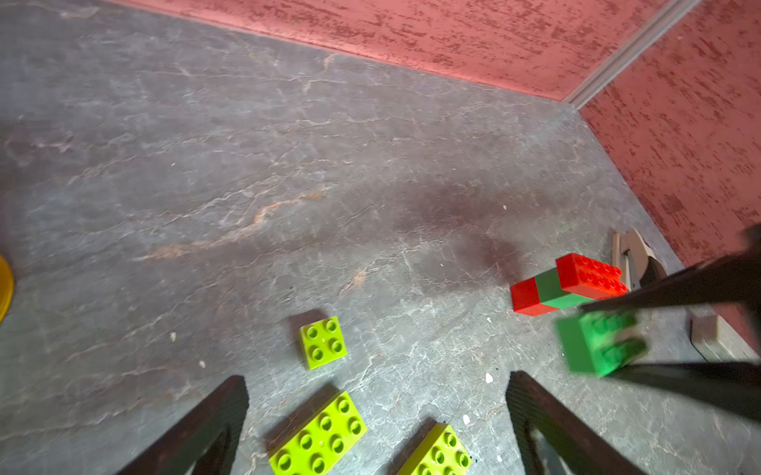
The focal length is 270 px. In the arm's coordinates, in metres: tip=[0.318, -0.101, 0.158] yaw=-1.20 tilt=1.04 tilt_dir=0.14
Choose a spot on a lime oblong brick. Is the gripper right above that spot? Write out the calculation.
Lime oblong brick: at (319, 436)
Spot straight below the gripper: (311, 395)
Gap right in the picture ≈ 0.006 m
Gap up in the picture ≈ -0.024 m
Picture right, in the arm's axes = (cos(yaw), sin(yaw)) = (cos(-1.20), sin(-1.20)) = (0.362, -0.932)
Picture up, in the arm's axes = (-sin(yaw), cos(yaw)) = (0.932, 0.362)
Move = gap right × picture right + gap up × picture up = 0.006 × (0.362, -0.932) + (-0.024) × (0.932, 0.362) = (-0.020, -0.014) m
New position = tip + move = (0.318, -0.101) + (-0.020, -0.014) = (0.298, -0.115) m
Distance to move = √((-0.020)² + (-0.014)²) = 0.024 m
Lined up (within 0.02 m)? 0.024 ≥ 0.02, so no
